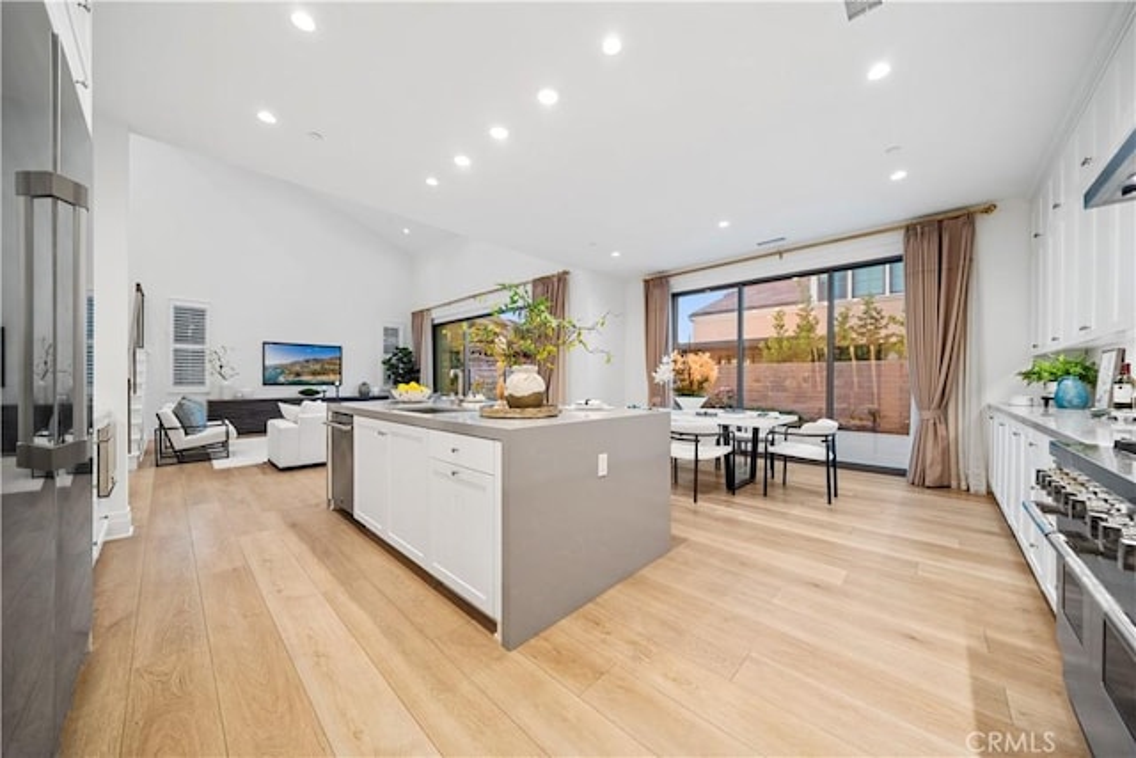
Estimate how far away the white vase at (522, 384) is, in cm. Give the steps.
Endpoints: (525, 364), (525, 408)
Real span: about 22.0 cm
Span in pixels = 408 - 364 = 44 px
Focal length: about 430 px
Depth = focal length * real span / span in pixels = 430 * 22.0 / 44 = 215.0 cm
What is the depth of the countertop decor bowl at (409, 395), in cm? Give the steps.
Endpoints: (391, 393), (432, 395)
Real span: about 33.8 cm
Span in pixels = sqrt((432 - 391)^2 + (395 - 393)^2) = 41 px
Depth = focal length * real span / span in pixels = 430 * 33.8 / 41 = 354.5 cm
